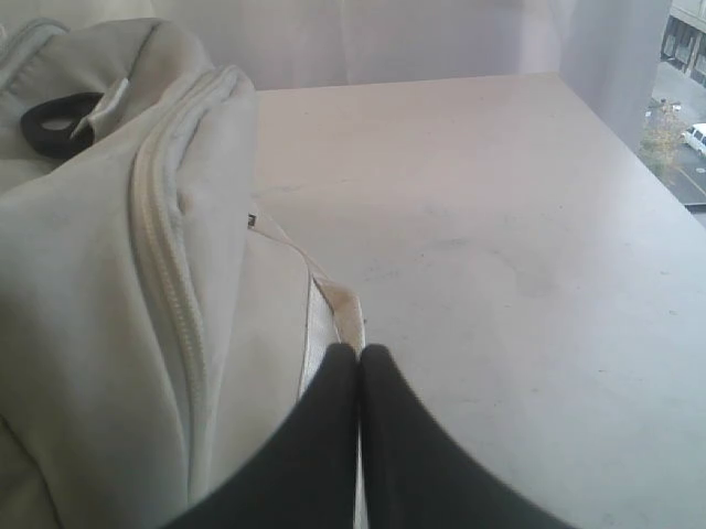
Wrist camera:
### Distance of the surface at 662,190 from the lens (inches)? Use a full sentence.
The distance from the camera to the surface at 662,190 is 18.5 in.

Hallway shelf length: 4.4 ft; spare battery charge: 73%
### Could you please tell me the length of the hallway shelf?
4.4 ft

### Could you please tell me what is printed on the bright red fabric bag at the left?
The fabric item is pale grey or beige, not red.

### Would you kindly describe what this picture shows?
A pale fabric item with a zip and a black loop sits at the left of a light, smooth tabletop, with dark gripper fingers at the bottom and a street with a white vehicle partly visible at the upper right.

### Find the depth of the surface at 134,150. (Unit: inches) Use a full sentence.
The depth of the surface at 134,150 is 6.7 in.

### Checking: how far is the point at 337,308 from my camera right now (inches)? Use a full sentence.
In this image, the depth of the point at 337,308 is roughly 12.8 in.

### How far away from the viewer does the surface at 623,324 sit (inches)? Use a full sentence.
Relative to the camera, the surface at 623,324 sits at a depth of 13.6 in.

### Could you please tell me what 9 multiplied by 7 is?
63

